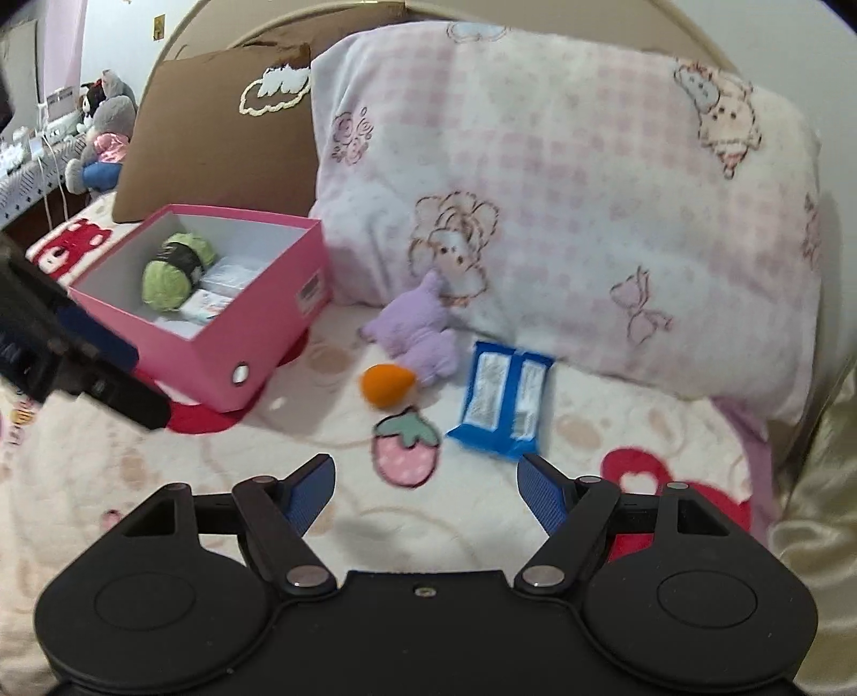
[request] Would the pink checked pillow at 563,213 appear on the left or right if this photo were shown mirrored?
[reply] left
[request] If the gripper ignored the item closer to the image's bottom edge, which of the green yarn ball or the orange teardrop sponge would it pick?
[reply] the green yarn ball
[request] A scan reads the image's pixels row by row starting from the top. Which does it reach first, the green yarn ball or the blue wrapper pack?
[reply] the green yarn ball
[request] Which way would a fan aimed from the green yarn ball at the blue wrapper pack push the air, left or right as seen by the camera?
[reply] right
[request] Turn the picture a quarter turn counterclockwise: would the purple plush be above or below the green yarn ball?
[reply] above
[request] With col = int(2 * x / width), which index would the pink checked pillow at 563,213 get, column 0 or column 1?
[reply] column 1
